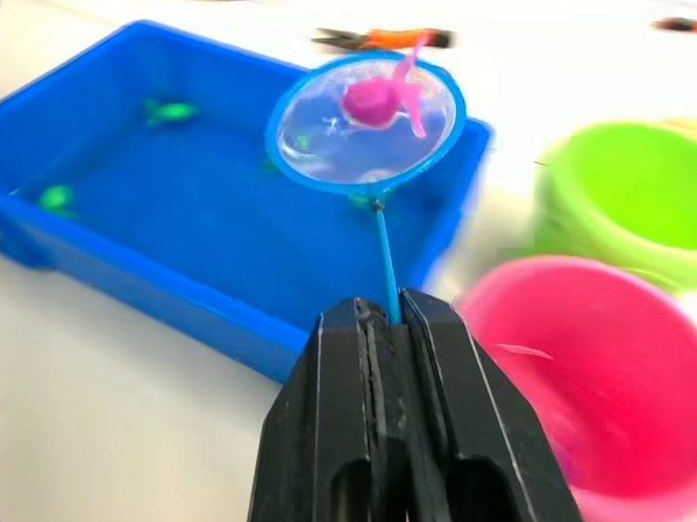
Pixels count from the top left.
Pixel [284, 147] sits 0.188 m from the camera.
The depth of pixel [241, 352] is 0.252 m.
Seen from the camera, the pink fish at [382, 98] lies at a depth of 0.188 m.
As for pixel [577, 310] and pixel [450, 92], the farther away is pixel [577, 310].
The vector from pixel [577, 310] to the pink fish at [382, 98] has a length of 0.140 m.
